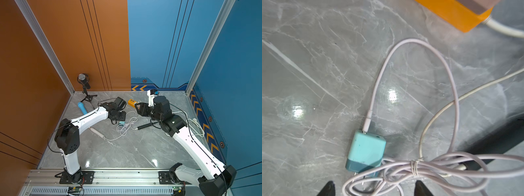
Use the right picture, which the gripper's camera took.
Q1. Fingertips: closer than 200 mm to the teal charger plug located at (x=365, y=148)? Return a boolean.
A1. true

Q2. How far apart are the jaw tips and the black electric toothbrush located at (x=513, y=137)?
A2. That's about 217 mm.

